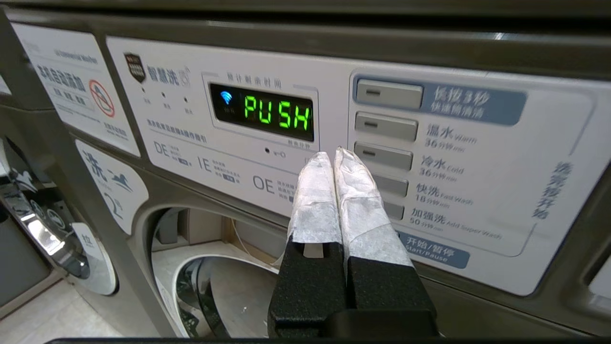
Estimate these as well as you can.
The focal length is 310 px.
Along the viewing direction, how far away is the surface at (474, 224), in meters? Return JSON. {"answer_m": 0.167}
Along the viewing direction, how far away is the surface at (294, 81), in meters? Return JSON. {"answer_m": 0.181}
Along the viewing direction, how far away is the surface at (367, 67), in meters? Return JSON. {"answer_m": 0.159}
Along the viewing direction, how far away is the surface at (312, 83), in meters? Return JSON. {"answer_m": 0.176}
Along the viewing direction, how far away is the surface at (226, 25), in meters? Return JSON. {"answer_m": 0.185}
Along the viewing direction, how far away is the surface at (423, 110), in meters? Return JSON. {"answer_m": 0.156}
